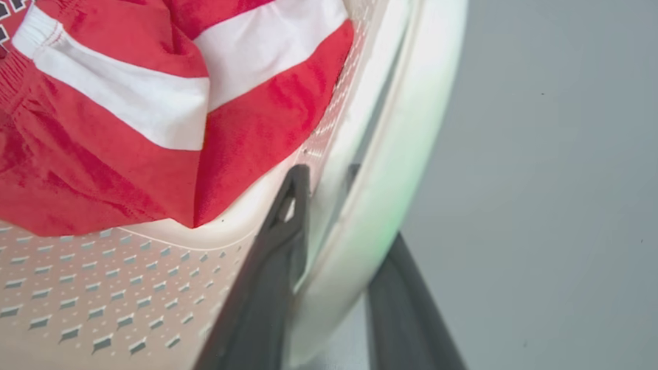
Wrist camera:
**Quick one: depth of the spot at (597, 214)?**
0.425 meters

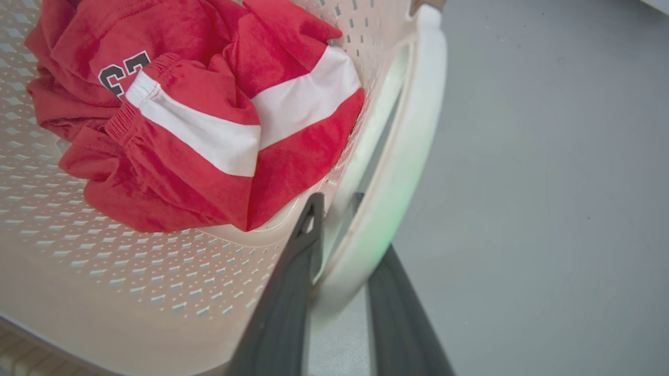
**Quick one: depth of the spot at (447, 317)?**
0.254 meters

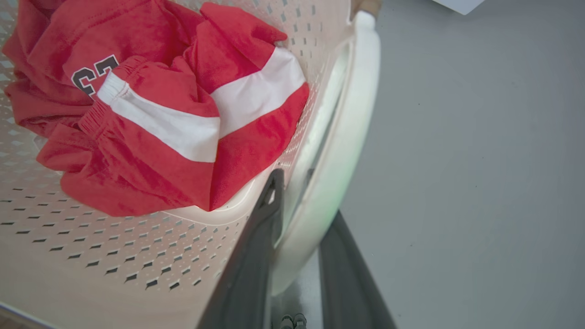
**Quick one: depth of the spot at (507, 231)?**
0.448 meters

